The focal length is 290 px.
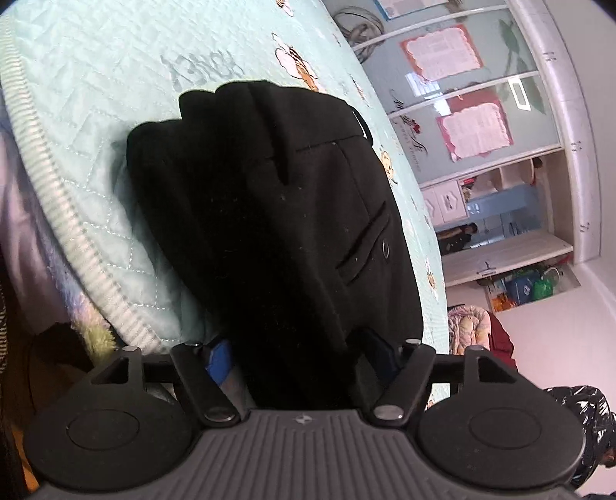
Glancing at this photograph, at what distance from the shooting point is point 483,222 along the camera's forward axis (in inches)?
116.78

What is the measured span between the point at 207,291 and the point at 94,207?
68mm

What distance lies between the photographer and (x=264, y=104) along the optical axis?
0.126 m

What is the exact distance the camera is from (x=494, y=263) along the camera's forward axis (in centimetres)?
252.4

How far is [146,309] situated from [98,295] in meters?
0.024

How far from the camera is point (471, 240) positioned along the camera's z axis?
320.6 centimetres

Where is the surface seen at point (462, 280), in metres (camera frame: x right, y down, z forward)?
(1.621, 0.198, 2.601)

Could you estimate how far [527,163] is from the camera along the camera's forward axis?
1960mm

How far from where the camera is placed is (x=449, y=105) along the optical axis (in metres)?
1.926

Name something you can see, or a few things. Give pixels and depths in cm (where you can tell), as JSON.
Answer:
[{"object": "glass-door wardrobe", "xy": [474, 115]}, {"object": "mint quilted bedspread", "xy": [116, 77], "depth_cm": 11.5}]

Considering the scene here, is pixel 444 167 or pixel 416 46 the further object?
pixel 444 167

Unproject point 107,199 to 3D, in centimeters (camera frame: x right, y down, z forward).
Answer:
(-8.9, -2.8, 10.7)

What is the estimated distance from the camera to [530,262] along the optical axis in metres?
2.204

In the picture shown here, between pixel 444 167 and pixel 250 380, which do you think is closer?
pixel 250 380

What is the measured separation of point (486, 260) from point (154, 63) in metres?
3.284

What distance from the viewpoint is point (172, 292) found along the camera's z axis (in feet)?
0.430

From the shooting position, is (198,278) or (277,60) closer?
(198,278)

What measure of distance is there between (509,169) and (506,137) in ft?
1.440
